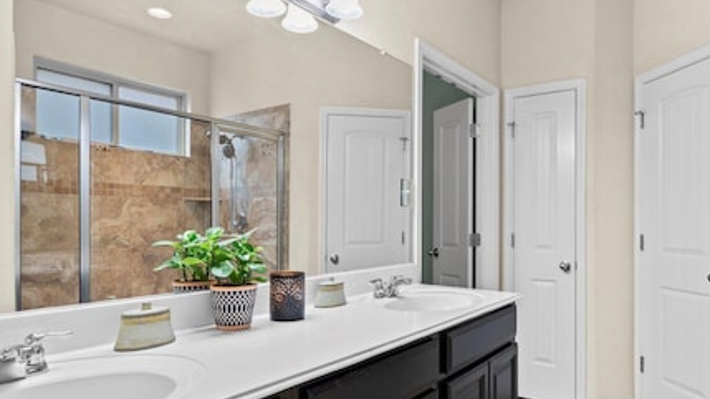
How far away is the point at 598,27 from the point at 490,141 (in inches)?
37.0

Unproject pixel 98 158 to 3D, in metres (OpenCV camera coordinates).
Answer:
(-0.61, -0.10, 1.27)

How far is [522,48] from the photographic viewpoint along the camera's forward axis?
3234 millimetres

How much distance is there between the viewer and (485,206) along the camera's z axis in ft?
10.4

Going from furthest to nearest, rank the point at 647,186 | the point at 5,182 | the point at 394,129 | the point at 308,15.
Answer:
the point at 647,186 > the point at 394,129 > the point at 308,15 > the point at 5,182

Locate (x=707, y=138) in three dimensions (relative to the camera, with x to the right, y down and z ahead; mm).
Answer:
(1831, -319, 2369)

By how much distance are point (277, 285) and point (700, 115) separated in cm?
234

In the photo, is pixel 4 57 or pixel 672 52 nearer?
pixel 4 57

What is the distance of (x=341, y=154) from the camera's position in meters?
1.99

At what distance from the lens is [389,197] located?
223 centimetres

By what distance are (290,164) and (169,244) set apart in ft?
1.71

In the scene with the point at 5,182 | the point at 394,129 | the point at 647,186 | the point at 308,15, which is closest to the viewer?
the point at 5,182

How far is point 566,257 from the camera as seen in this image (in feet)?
9.65

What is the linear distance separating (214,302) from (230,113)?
1.89ft

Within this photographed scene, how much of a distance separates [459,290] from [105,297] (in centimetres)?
144

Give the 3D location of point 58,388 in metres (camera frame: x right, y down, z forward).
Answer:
(-0.55, 0.36, 0.97)

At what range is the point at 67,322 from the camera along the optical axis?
117cm

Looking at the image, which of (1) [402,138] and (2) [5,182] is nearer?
(2) [5,182]

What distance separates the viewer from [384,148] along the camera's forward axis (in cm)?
222

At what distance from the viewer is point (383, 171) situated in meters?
2.19

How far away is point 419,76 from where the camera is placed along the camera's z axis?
8.09 feet

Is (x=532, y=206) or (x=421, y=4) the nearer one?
(x=421, y=4)

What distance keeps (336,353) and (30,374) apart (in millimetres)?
593
